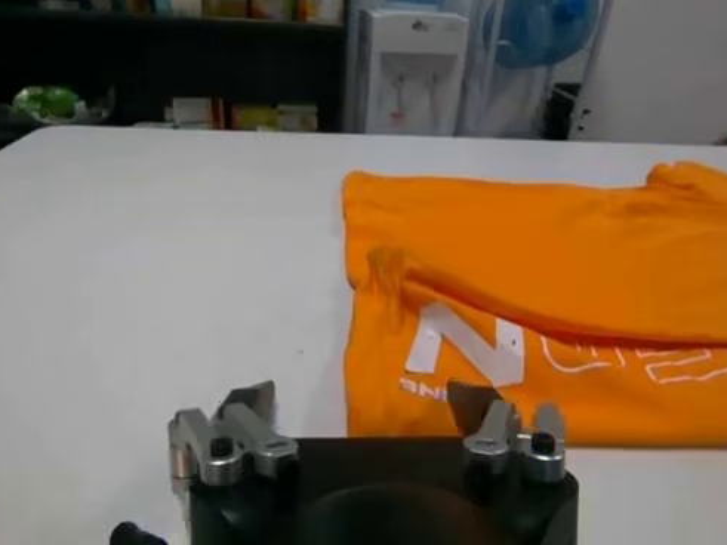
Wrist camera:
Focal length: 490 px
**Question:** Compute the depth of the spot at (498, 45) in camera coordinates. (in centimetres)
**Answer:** Its depth is about 156.7 cm.

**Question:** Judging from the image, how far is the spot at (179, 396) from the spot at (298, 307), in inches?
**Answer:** I'd say 3.6 in.

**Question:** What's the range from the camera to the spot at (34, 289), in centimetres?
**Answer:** It's about 29.2 cm away.

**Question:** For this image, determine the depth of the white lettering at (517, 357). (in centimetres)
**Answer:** Approximately 26.6 cm.

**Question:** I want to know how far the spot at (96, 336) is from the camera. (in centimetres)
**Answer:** Estimated at 26.0 cm.

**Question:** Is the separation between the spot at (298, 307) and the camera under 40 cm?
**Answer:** Yes.

